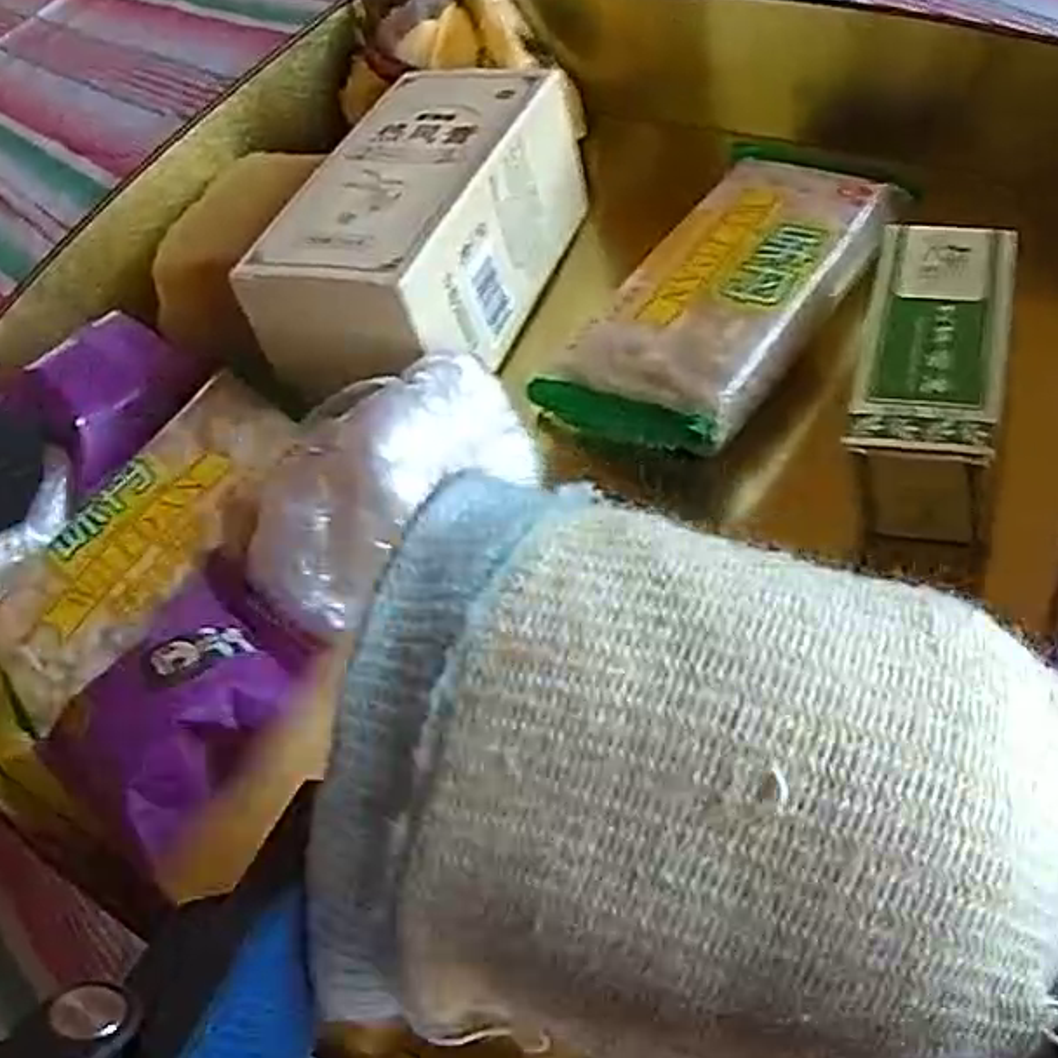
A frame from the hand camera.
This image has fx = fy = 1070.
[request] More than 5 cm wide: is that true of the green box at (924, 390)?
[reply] No.
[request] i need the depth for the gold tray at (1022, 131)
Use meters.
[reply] It's roughly 0.277 m from the lens.
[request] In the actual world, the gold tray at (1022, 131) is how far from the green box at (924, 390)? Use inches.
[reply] Around 4.5 in.
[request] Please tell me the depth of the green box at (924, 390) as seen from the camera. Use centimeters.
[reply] Looks like 21.5 cm.
